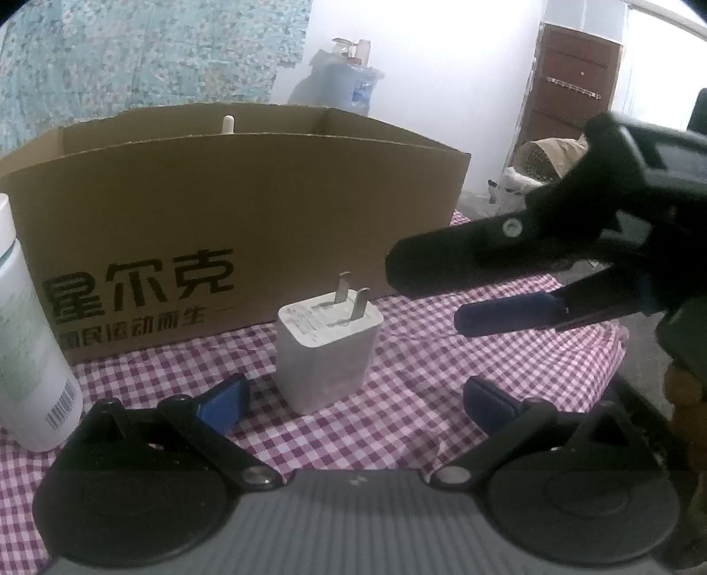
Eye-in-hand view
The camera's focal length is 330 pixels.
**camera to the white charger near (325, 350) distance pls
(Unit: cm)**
13.2

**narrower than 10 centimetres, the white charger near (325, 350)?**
yep

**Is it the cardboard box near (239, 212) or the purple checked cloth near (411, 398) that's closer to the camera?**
cardboard box

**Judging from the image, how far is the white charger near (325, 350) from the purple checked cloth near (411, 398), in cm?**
7.0

